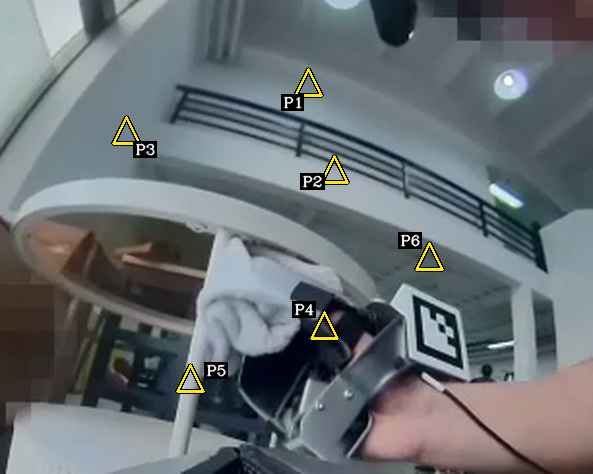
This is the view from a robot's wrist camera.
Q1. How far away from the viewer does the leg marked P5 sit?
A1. Around 0.18 metres.

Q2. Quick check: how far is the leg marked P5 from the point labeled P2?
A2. Around 3.82 metres.

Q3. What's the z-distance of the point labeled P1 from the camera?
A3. Around 4.57 metres.

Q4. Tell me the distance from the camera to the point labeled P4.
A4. Around 0.21 metres.

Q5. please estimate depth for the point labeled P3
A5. Around 2.38 metres.

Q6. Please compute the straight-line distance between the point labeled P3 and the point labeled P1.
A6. Around 3.11 metres.

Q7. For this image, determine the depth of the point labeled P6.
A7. Around 4.14 metres.

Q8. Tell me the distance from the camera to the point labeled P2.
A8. Around 3.83 metres.

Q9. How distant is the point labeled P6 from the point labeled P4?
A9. Around 4.35 metres.

